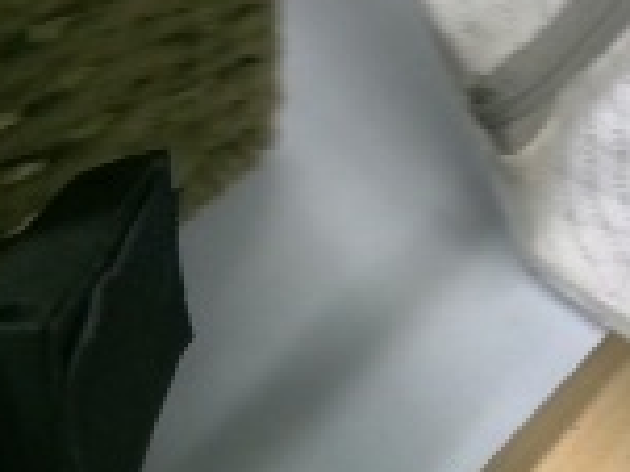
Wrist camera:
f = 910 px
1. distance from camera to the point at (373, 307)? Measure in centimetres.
Its depth is about 15cm.
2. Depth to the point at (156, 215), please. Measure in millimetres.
It's roughly 92mm from the lens.
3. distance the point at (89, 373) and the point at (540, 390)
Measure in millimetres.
87mm
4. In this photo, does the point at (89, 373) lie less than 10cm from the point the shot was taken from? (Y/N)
Y.
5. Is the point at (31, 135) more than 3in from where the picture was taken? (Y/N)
Y.
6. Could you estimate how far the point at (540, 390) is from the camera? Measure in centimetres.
The depth is 14cm.
